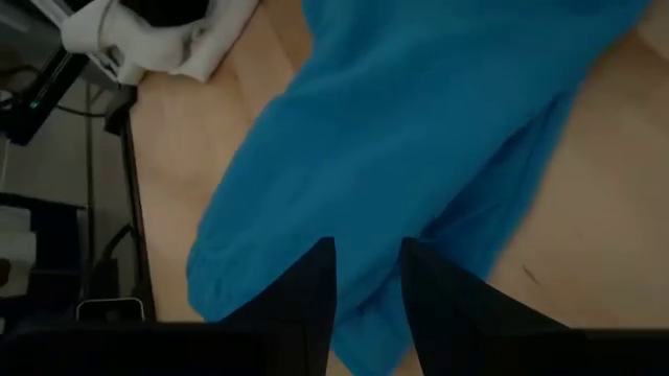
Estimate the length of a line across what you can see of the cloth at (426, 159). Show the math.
Actual span ≈ 14.5 cm
Endpoints: (293, 80), (522, 216)
Span in pixels = √((522 - 293)² + (216 - 80)²) = 266 px
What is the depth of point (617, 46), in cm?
14.1
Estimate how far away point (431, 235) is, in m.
0.152
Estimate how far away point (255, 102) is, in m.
0.262
